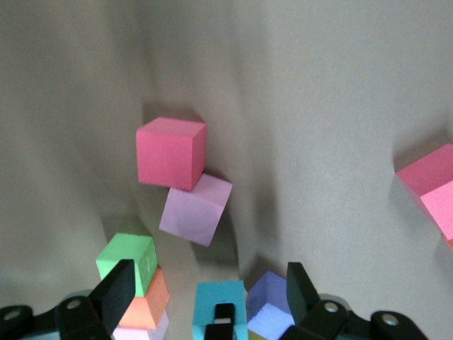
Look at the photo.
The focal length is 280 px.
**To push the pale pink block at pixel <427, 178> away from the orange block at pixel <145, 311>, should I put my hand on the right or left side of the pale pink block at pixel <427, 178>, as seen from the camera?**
left

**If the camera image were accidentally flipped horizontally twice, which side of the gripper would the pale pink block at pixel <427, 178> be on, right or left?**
right

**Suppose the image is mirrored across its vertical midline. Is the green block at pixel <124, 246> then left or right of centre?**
right

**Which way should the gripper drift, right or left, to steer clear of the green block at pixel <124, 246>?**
right

